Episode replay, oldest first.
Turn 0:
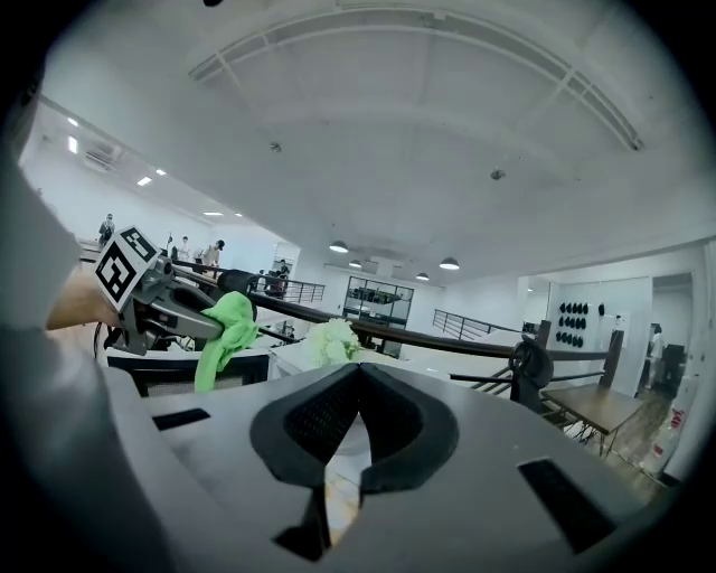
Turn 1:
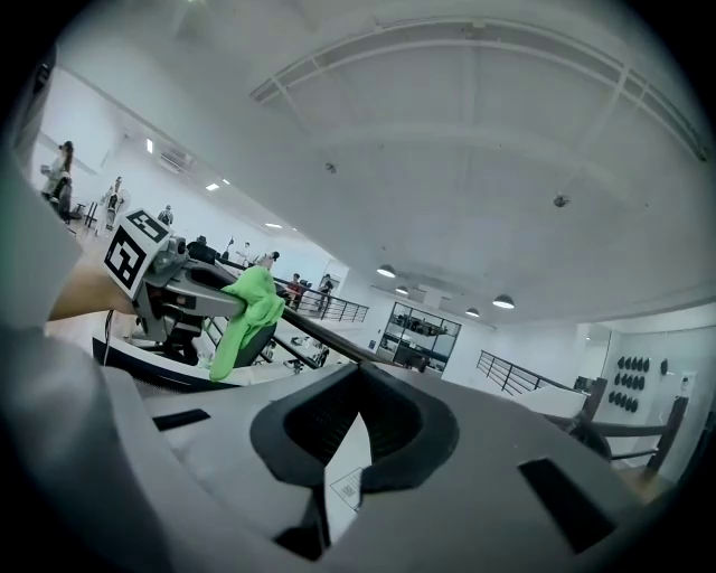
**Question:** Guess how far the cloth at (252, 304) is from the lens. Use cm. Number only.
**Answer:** 20.4

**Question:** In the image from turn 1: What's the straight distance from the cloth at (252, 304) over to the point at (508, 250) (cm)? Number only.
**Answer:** 434.8

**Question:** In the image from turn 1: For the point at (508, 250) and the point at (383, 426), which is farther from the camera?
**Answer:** point at (508, 250)

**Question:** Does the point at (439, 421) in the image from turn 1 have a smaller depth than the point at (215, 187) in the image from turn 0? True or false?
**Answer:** true

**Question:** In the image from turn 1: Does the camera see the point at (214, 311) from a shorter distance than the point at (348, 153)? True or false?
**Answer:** true

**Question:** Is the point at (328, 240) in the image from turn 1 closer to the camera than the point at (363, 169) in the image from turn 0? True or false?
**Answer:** false

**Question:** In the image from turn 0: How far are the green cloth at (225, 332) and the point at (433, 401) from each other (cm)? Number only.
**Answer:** 25.7

